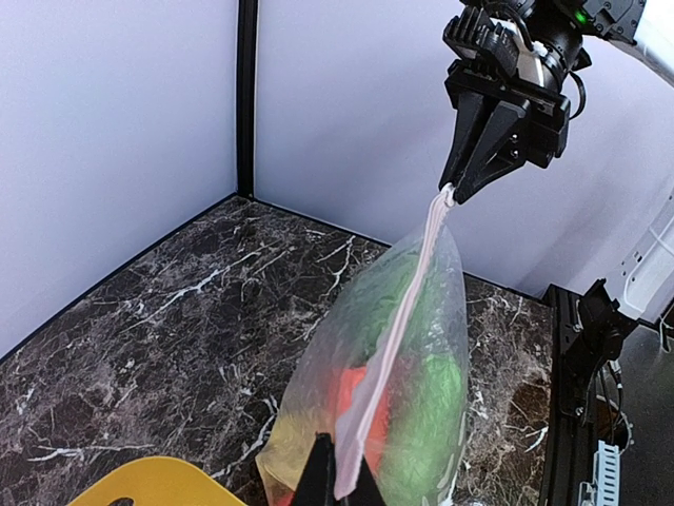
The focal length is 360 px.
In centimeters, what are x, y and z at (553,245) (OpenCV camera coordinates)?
(43.1, -1.8, 60.0)

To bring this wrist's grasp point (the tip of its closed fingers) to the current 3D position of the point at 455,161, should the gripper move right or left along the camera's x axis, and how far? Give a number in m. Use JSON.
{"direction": "right", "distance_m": 0.089}

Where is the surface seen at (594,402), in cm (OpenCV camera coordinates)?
(39.1, 21.6, 39.9)

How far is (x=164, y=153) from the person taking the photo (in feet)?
1.988

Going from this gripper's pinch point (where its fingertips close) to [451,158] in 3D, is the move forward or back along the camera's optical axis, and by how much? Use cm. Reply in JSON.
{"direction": "forward", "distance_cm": 15.3}

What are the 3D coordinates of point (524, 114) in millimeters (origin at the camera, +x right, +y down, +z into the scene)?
(135, -96, 210)

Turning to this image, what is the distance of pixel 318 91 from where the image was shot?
0.667 metres

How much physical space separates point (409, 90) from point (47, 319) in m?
0.733

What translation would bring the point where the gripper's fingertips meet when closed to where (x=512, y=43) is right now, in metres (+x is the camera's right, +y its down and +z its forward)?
(0.106, -0.179, 0.077)

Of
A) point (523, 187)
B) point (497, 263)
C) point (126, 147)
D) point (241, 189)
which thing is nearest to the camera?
point (126, 147)

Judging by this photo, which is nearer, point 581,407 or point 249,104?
point 581,407

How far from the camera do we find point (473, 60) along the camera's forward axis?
195 mm

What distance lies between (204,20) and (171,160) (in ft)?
0.916

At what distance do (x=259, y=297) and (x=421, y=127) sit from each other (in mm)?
411

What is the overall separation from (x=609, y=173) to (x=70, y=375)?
89.4 cm

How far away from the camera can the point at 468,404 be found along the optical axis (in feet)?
1.366

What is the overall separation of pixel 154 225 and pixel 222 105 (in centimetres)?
28.7

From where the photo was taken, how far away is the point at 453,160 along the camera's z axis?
0.244 metres

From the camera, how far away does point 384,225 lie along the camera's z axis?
75.6cm

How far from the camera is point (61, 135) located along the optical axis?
403mm

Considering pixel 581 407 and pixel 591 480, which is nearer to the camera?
pixel 591 480

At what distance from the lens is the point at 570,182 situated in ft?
1.745

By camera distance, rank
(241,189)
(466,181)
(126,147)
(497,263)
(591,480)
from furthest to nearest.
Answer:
1. (241,189)
2. (497,263)
3. (126,147)
4. (591,480)
5. (466,181)

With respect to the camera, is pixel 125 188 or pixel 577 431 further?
pixel 125 188

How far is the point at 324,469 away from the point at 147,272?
0.580m

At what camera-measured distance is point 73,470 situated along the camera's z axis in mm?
282

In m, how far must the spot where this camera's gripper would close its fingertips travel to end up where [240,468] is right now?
0.309
